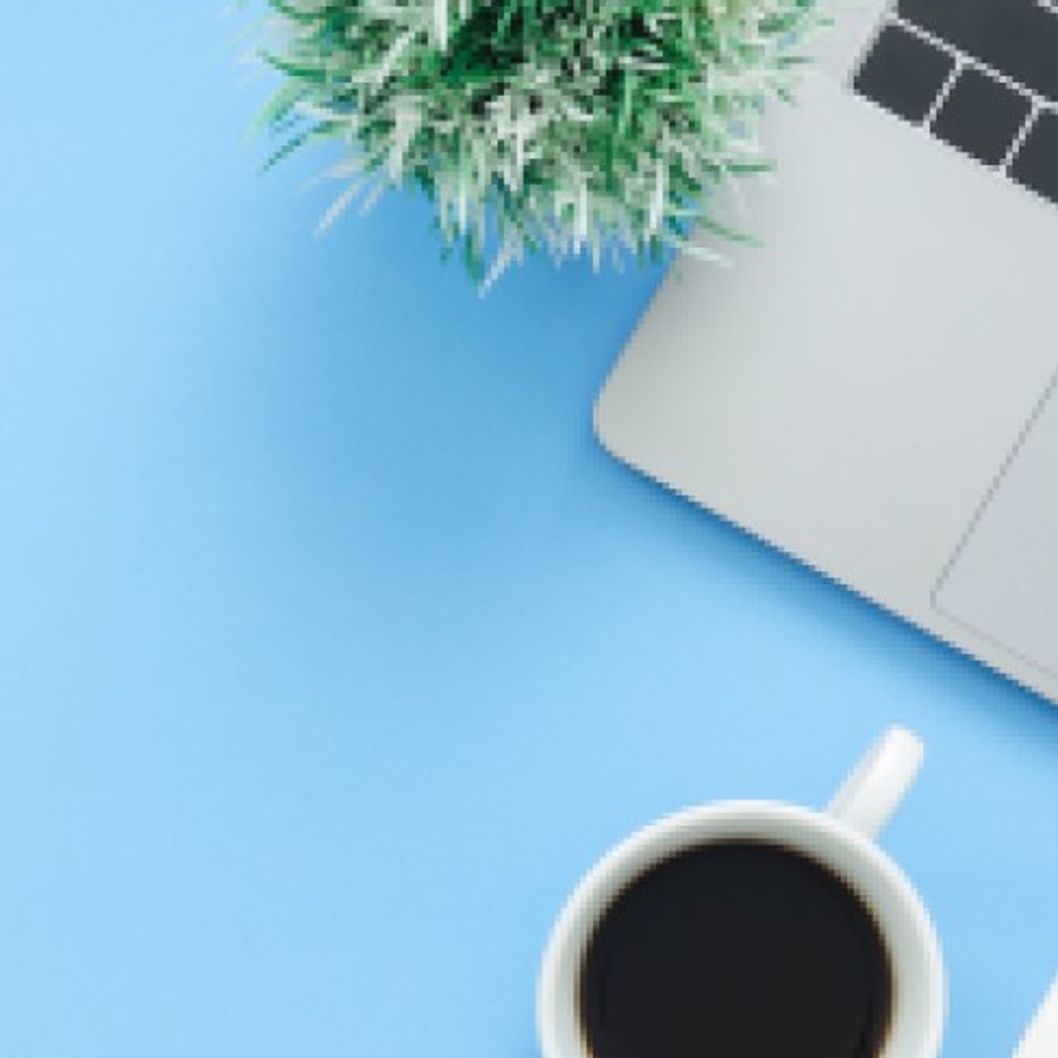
* **estimated 3D distance, the white coffee cup @ x=904, y=991 to the black coffee @ x=735, y=991 (inches):** 1.5
* **the white coffee cup @ x=904, y=991 depth estimate (inches):** 27.1
